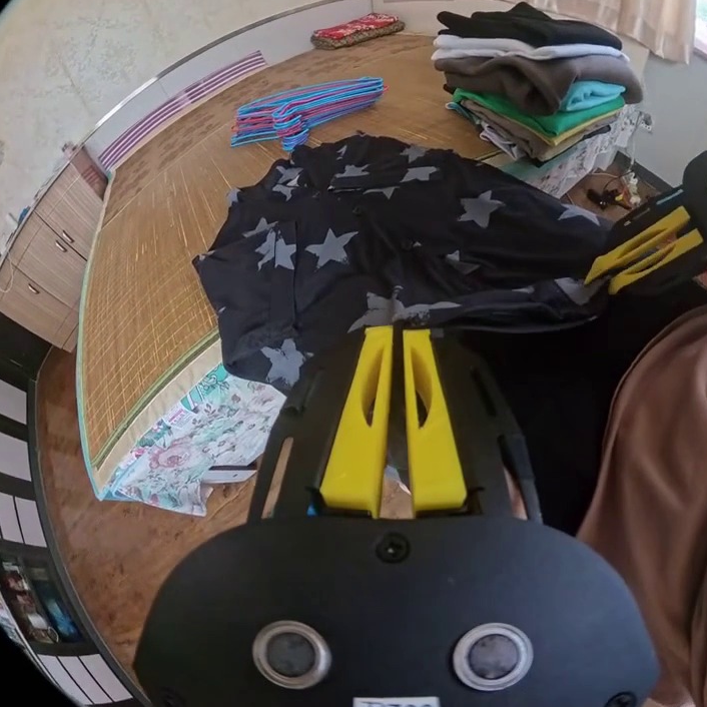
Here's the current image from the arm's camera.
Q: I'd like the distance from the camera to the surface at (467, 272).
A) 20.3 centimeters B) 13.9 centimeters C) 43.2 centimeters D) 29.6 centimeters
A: D
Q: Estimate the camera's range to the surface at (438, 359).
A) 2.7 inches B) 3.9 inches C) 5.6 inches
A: B
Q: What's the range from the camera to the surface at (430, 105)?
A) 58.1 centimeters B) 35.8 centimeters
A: A
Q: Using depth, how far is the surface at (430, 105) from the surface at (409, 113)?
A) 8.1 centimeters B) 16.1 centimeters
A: A
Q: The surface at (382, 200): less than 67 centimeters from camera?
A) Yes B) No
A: A
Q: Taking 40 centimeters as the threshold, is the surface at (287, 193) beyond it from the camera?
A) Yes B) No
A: A
